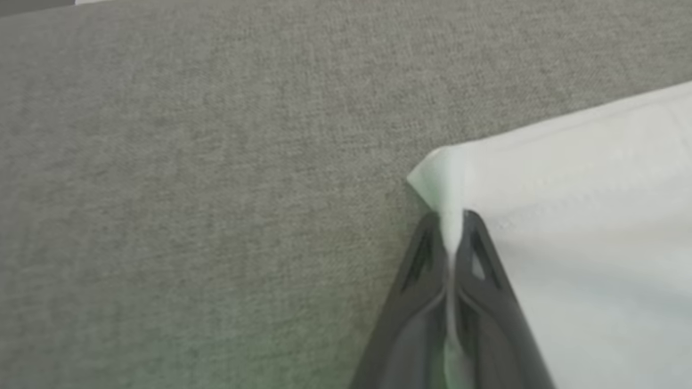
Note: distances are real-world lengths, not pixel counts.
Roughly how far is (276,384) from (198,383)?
0.01m

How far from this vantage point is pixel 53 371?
88 millimetres

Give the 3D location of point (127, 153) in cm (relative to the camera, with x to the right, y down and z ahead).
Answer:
(-4.7, -0.9, 10.7)

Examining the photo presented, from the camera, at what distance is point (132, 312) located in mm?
90

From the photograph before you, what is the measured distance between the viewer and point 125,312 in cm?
9.0

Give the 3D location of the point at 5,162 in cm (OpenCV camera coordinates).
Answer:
(-7.4, -0.7, 11.0)

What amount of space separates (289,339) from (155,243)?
0.03m

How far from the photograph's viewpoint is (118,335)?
8.9 cm

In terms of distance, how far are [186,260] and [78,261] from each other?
0.072 feet

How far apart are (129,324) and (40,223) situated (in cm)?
3.2

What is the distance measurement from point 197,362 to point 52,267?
0.04 metres

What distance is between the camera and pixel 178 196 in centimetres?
10.0

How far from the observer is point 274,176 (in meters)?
0.10

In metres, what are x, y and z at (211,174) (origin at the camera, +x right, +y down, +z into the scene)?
(-0.028, -0.004, 0.101)

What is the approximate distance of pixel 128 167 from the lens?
10.5 cm

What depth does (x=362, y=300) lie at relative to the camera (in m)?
0.08

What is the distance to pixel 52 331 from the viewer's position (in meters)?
0.09

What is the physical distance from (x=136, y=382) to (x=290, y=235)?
0.121 feet
